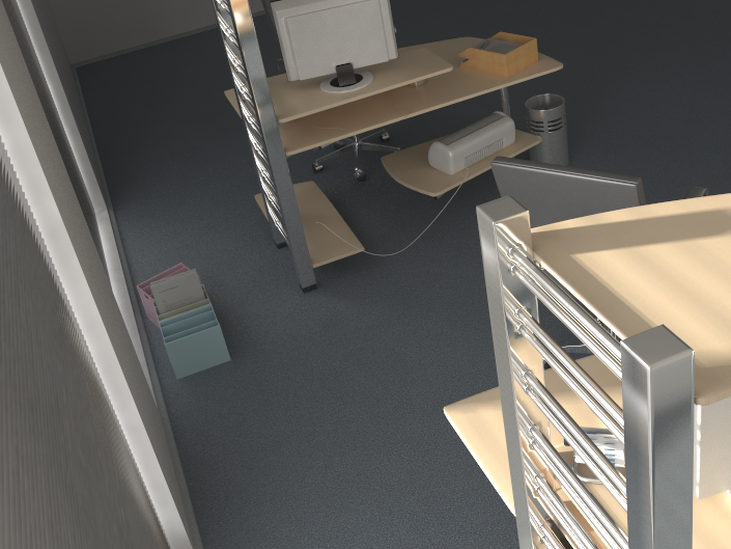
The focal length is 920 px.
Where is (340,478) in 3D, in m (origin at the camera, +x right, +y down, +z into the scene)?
(-0.09, 0.74, 3.37)

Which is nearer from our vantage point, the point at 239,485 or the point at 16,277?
the point at 16,277

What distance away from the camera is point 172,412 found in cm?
384

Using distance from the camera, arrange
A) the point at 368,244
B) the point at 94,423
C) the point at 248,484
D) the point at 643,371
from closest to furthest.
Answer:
the point at 643,371, the point at 94,423, the point at 248,484, the point at 368,244

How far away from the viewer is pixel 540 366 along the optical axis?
1866mm

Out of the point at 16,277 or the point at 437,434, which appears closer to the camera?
the point at 16,277

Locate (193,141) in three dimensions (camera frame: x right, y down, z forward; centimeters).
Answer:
(-116, -89, 614)

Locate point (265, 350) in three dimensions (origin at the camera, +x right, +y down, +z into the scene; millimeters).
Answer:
(-440, 333, 4080)

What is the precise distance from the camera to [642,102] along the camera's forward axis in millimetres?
5465

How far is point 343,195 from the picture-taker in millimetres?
5143

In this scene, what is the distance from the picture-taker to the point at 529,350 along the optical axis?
1.83 meters

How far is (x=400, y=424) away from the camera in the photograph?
3546 mm

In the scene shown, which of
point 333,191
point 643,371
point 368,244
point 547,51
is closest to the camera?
point 643,371

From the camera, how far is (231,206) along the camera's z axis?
5273 millimetres

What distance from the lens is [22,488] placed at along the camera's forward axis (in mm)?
1261

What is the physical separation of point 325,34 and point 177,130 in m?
2.60

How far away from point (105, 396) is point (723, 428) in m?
1.65

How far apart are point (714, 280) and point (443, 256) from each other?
2.92 metres

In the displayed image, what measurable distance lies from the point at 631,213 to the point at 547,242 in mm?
180

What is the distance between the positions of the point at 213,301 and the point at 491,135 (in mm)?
1600

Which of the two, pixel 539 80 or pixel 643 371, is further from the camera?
pixel 539 80

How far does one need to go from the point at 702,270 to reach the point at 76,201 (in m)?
2.22

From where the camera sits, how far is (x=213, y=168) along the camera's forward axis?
574 cm
